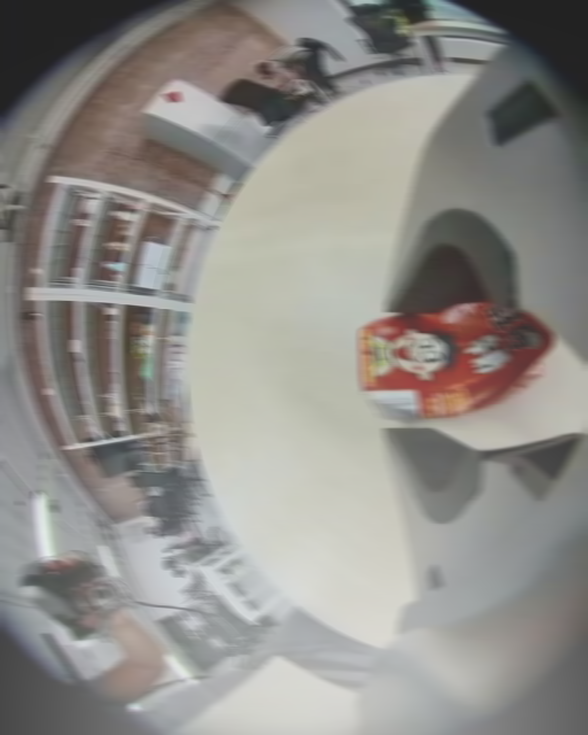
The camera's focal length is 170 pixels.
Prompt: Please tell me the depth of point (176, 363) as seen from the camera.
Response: 2.13 metres

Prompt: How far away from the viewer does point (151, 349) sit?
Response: 1.77 metres

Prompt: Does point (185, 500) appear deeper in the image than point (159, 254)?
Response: yes

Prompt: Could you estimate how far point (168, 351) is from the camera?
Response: 2.25 metres

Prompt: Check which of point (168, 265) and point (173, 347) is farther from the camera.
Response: point (173, 347)

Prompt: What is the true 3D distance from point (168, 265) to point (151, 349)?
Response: 1.03 metres

